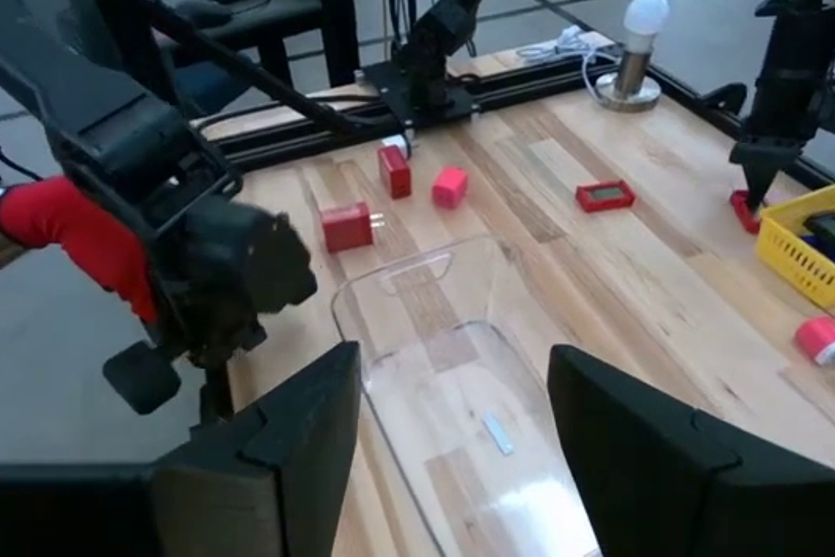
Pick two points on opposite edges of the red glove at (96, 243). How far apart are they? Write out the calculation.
Actual size ≈ 11.7 cm
Endpoints: (7, 189), (147, 274)
Apparent size = √((147 - 7)² + (274 - 189)²) = 164 px
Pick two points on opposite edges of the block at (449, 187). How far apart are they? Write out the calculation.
Actual size ≈ 4.9 cm
Endpoints: (449, 168), (449, 207)
Apparent size = 207 - 168 = 39 px
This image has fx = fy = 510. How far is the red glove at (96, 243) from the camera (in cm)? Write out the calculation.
Depth = focal length × actual size / apparent size = 510 × 11.7 / 164 = 36.4 cm
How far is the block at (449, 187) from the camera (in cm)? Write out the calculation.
Depth = focal length × actual size / apparent size = 510 × 4.9 / 39 = 64.1 cm
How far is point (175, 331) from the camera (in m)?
0.36
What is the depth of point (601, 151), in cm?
71.8
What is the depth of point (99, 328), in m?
1.70
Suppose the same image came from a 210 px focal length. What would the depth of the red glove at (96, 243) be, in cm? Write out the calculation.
Depth = focal length × actual size / apparent size = 210 × 11.7 / 164 = 15.0 cm
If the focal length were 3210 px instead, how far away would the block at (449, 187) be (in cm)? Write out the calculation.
Depth = focal length × actual size / apparent size = 3210 × 4.9 / 39 = 403.3 cm
